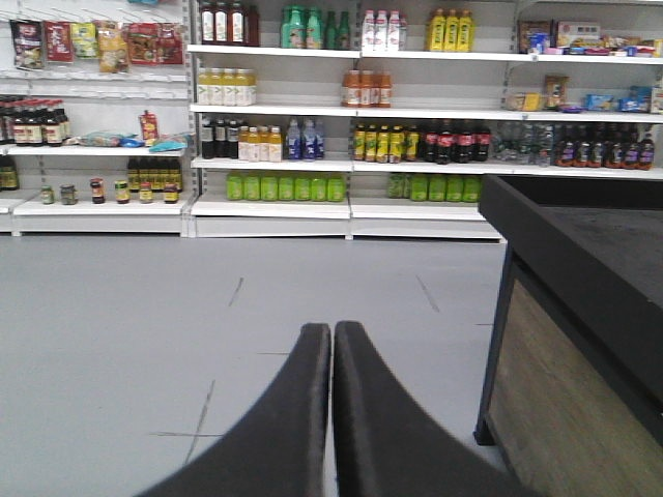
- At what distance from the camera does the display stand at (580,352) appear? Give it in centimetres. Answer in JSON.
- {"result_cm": 91}
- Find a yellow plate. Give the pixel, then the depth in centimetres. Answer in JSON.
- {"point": null, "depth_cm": null}
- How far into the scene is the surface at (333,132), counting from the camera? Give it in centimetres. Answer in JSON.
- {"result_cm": 307}
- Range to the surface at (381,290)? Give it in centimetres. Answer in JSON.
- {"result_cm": 228}
